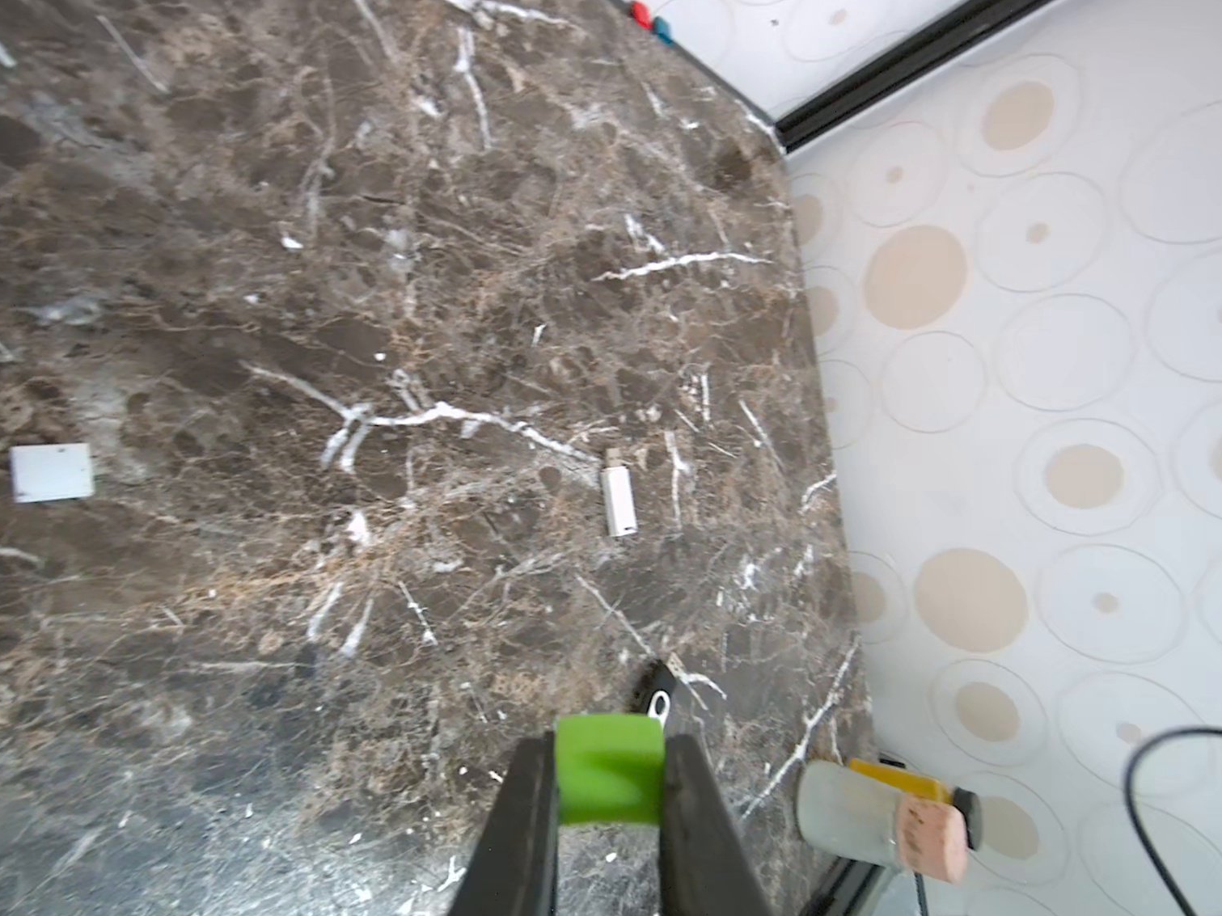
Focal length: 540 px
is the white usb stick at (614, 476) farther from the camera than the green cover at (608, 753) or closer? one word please farther
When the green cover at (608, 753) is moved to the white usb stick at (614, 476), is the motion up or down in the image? up
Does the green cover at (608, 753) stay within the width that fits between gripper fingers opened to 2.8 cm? Yes.
